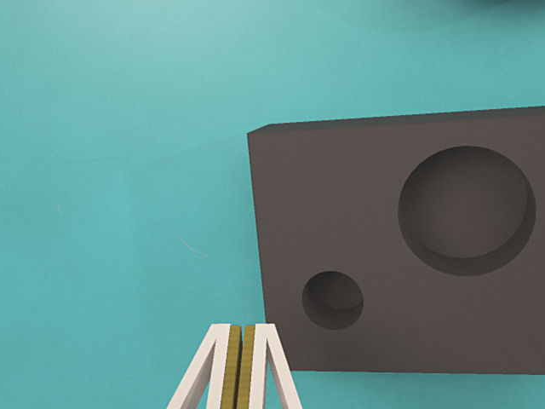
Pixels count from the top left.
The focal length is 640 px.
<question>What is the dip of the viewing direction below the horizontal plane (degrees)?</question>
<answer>71</answer>
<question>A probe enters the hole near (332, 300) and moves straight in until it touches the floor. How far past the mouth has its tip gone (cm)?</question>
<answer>1.5</answer>
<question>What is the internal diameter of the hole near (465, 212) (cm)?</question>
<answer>3.4</answer>
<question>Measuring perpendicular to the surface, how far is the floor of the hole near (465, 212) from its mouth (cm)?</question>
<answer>1.6</answer>
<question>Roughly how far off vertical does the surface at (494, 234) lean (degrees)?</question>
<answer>90</answer>
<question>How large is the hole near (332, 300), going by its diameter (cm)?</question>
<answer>1.7</answer>
